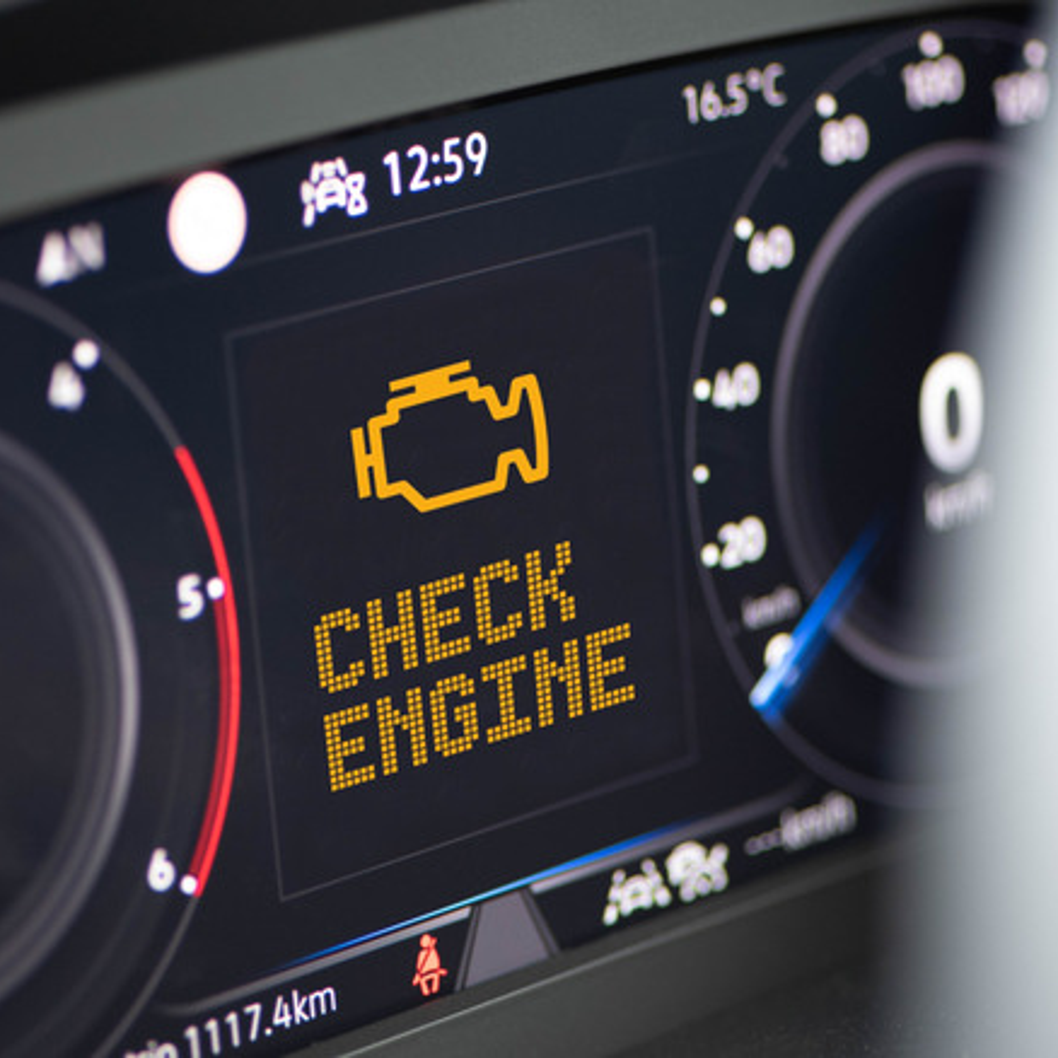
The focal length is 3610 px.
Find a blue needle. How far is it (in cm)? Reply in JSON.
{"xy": [815, 626], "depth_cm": 46.4}
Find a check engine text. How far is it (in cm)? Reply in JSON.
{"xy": [462, 689], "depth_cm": 43.2}
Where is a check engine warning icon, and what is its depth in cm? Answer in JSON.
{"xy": [443, 392], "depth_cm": 42.7}
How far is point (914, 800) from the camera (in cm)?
48.0
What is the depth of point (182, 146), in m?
0.402
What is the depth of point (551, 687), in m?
0.439
